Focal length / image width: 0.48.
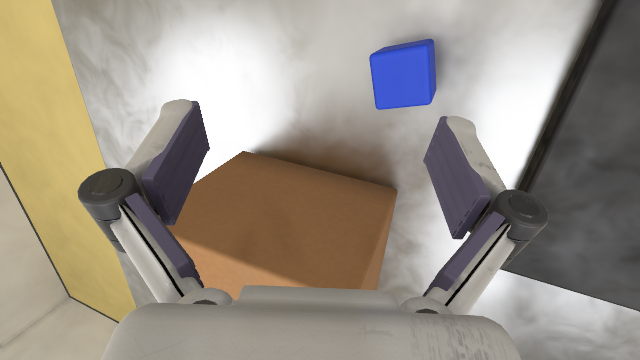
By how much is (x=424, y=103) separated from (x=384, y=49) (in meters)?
0.061

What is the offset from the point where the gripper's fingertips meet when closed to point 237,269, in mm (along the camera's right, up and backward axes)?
(-70, -97, -134)

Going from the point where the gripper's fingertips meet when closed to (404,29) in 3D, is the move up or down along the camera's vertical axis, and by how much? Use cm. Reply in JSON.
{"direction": "up", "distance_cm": 12.0}

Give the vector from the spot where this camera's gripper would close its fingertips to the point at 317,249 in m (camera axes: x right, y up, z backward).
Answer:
(-0.002, -0.083, -0.145)

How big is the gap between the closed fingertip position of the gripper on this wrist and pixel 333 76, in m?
0.228

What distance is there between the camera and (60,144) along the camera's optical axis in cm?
223.3

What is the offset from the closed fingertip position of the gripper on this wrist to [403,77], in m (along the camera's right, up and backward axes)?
(0.071, 0.066, -0.133)

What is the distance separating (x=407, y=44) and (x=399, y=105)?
54 mm

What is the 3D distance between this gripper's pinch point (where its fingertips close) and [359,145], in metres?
0.240

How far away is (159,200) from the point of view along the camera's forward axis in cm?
10.0

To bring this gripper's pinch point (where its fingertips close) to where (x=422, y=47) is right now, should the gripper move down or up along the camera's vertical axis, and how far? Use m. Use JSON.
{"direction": "up", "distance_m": 0.085}

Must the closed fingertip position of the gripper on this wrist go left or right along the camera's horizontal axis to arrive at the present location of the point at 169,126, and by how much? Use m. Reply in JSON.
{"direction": "left", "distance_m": 0.052}

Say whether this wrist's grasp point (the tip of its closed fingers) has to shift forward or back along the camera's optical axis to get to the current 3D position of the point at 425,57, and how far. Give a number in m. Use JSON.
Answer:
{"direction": "forward", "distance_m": 0.120}

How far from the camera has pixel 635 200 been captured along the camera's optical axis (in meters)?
0.261

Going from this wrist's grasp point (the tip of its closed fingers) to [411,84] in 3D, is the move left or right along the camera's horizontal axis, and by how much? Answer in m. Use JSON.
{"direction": "right", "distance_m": 0.078}

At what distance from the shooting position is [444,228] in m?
0.377

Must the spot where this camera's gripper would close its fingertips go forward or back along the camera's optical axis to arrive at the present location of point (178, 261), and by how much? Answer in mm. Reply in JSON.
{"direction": "back", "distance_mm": 59}

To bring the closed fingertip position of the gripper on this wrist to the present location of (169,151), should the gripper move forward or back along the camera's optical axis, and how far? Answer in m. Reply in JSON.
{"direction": "back", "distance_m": 0.032}

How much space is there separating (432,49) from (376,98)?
2.46 inches

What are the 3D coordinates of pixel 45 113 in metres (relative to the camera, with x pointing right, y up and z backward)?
(-1.854, 0.449, -2.125)
